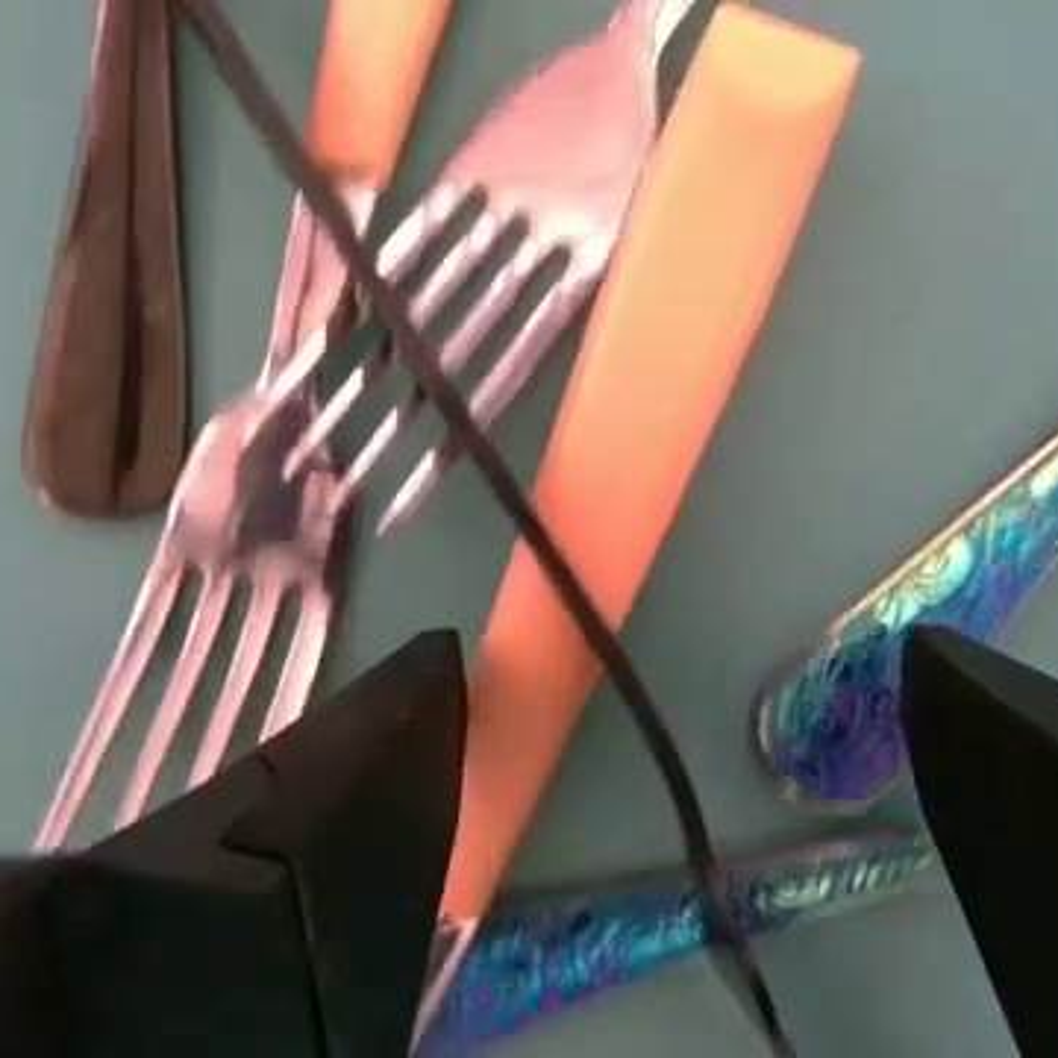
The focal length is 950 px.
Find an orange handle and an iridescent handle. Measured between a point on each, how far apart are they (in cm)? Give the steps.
Orange handle: at (365, 98), depth ≈ 11.6 cm
Iridescent handle: at (830, 739), depth ≈ 12.3 cm
Gap in the image plane ≈ 10.0 cm
Depth gap = 12.3 - 11.6 = 0.7 cm
Distance = √(gap in the image plane² + depth gap²) = √(10.0² + 0.7²) = 10.0 cm
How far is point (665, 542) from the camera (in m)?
0.123
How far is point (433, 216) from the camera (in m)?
0.121
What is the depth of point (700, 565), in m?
0.124
